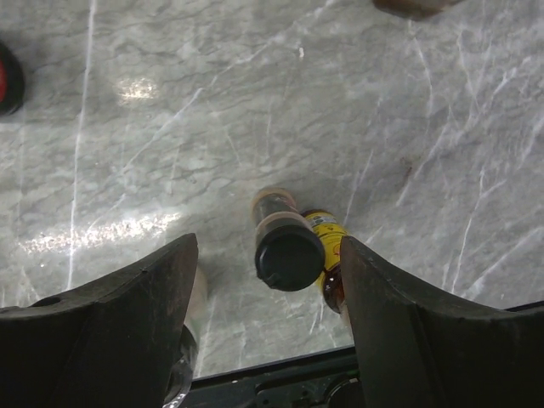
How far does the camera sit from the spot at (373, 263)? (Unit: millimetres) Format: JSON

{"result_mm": 105}

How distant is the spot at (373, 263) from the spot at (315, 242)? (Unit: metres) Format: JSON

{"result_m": 0.086}

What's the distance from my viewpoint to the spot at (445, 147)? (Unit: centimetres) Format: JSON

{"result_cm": 29.7}

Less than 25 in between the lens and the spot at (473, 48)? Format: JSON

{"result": true}

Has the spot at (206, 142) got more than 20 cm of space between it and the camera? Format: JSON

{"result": true}

